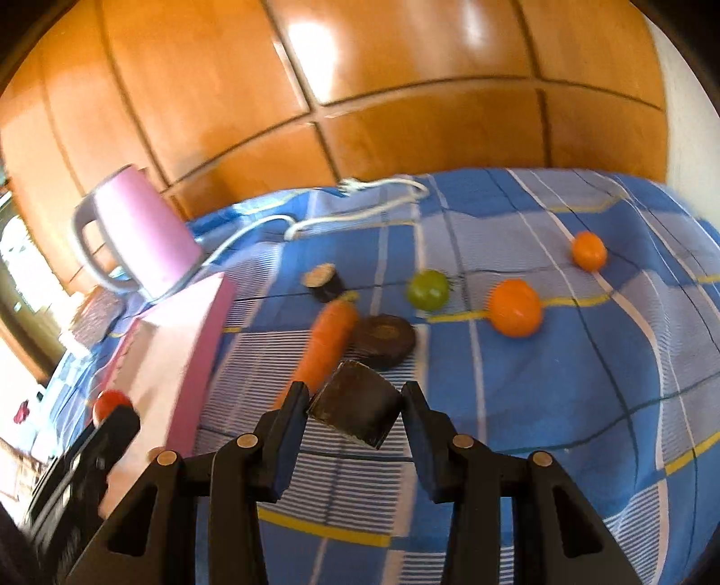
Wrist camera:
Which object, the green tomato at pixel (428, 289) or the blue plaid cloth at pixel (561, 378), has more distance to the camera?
The green tomato is the farther one.
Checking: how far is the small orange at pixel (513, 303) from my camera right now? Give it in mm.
Depth: 159 mm.
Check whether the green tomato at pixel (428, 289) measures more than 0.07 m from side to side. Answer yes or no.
No
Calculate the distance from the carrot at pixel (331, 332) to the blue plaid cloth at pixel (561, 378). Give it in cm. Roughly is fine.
About 16 cm.
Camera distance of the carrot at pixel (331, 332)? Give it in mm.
Close to 197 mm.
